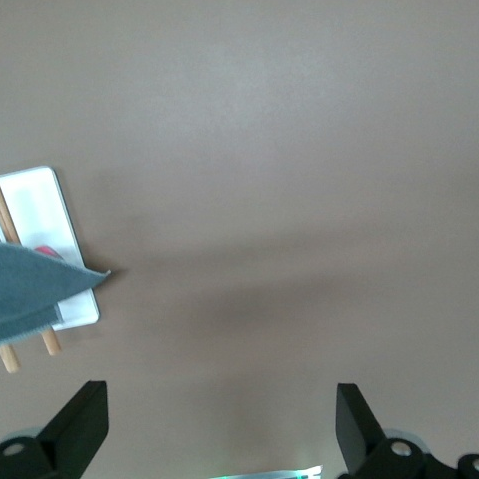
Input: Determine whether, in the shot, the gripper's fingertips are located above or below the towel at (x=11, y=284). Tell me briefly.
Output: The gripper's fingertips appear below the towel at (x=11, y=284) in the shot.
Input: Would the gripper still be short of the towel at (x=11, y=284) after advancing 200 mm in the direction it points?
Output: yes
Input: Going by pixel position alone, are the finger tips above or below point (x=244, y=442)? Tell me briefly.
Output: The finger tips appear above point (x=244, y=442) in the photo.
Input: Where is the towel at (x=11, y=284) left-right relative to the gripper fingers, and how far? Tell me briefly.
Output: 280 mm to the left, approximately.
